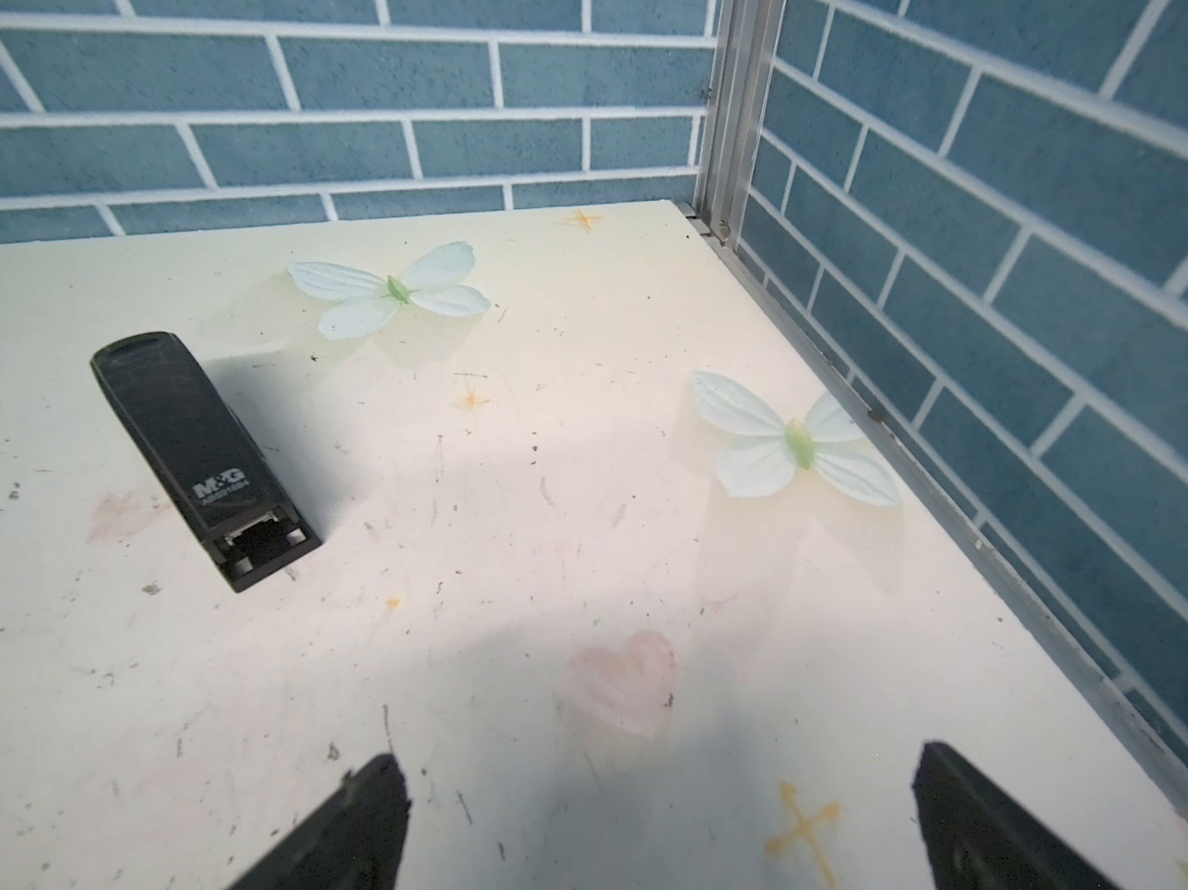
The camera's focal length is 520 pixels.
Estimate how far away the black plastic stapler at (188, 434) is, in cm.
19.0
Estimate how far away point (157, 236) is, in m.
0.328
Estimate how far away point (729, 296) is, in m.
0.343
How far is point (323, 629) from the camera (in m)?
0.177
